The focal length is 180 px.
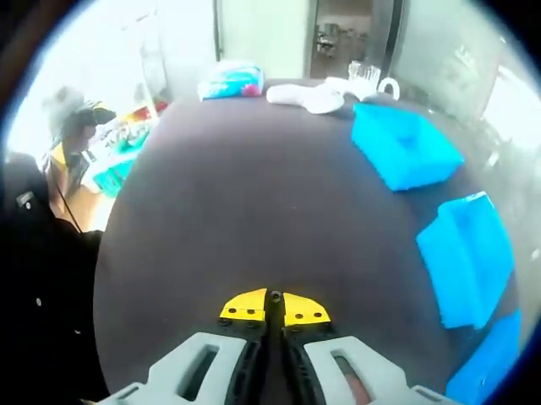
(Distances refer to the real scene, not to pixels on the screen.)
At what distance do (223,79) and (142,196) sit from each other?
0.280 meters

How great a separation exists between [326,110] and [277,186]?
0.583ft

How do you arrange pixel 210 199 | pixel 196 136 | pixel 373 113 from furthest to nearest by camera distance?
pixel 196 136
pixel 373 113
pixel 210 199

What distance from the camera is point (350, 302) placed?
0.115 meters

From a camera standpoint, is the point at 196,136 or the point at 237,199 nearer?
the point at 237,199

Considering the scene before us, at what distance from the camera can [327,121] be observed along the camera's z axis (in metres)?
0.258

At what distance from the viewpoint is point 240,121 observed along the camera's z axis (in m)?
0.250

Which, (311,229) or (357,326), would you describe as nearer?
(357,326)

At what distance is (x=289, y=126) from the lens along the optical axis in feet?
0.796

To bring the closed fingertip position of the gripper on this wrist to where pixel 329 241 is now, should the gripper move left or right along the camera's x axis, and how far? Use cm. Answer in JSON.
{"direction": "right", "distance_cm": 3.0}

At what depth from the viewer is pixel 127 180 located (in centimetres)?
18.4

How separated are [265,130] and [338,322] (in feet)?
0.789

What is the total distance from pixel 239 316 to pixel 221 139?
8.60 inches

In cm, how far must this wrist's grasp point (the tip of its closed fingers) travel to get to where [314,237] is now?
4.0

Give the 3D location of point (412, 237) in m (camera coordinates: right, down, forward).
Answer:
(0.134, 0.029, 0.145)

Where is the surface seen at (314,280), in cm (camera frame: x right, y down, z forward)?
(2.6, 5.4, 12.6)

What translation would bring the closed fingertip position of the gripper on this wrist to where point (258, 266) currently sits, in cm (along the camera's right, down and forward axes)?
(-2.8, -1.1, 0.4)

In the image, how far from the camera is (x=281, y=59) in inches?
41.96

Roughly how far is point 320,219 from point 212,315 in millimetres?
120

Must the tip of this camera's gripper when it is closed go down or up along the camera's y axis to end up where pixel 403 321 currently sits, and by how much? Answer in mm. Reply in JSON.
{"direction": "down", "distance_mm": 39}

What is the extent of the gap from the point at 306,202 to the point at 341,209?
0.034 m

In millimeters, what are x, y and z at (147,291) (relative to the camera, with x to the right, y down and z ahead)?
(-115, 72, 111)

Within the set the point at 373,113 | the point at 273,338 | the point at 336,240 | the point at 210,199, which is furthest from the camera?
the point at 373,113

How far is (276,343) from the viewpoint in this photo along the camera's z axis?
0.323ft

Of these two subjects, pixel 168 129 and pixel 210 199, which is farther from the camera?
pixel 168 129

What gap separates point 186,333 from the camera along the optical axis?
0.318 feet

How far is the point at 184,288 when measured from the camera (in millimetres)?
117
